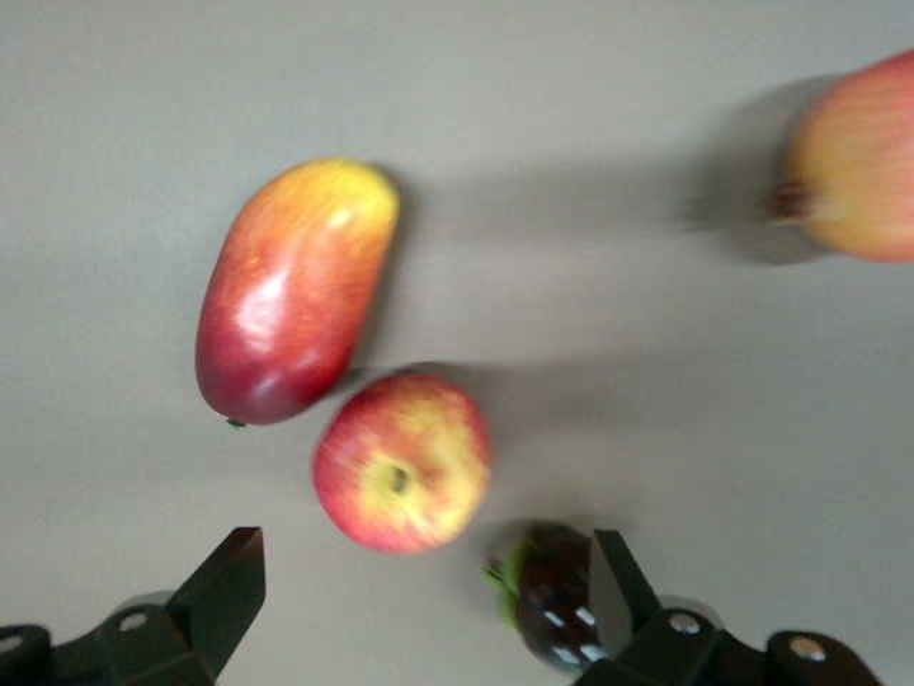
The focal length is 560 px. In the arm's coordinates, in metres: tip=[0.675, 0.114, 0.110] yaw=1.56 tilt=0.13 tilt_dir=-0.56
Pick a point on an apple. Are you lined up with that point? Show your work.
Apple: pixel (402, 468)
Going straight down, the gripper lands at: (444, 483)
Gap right in the image ≈ -0.016 m
Gap up in the image ≈ 0.006 m
Image right, in the arm's axes = (cos(yaw), sin(yaw)) = (cos(1.56), sin(1.56)) = (0.011, 1.000)
Image up, in the arm's axes = (-sin(yaw), cos(yaw)) = (-1.000, 0.011)
Move = gap right × image right + gap up × image up = -0.016 × (0.011, 1.000) + 0.006 × (-1.000, 0.011) = (-0.006, -0.016) m
Goal = tip + move = (0.675, 0.114) + (-0.006, -0.016) = (0.669, 0.098) m
Distance to move = √((-0.006)² + (-0.016)²) = 0.017 m
Lined up (within 0.02 m)? 0.017 < 0.02, so yes
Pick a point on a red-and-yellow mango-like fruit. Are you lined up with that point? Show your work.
Red-and-yellow mango-like fruit: pixel (300, 263)
Going straight down, the gripper lands at: (444, 483)
Gap right in the image ≈ -0.053 m
Gap up in the image ≈ 0.084 m
Image right, in the arm's axes = (cos(yaw), sin(yaw)) = (cos(1.56), sin(1.56)) = (0.011, 1.000)
Image up, in the arm's axes = (-sin(yaw), cos(yaw)) = (-1.000, 0.011)
Move = gap right × image right + gap up × image up = -0.053 × (0.011, 1.000) + 0.084 × (-1.000, 0.011) = (-0.085, -0.052) m
Goal = tip + move = (0.675, 0.114) + (-0.085, -0.052) = (0.590, 0.062) m
Distance to move = √((-0.085)² + (-0.052)²) = 0.100 m
Lined up (within 0.02 m)? 0.100 ≥ 0.02, so no
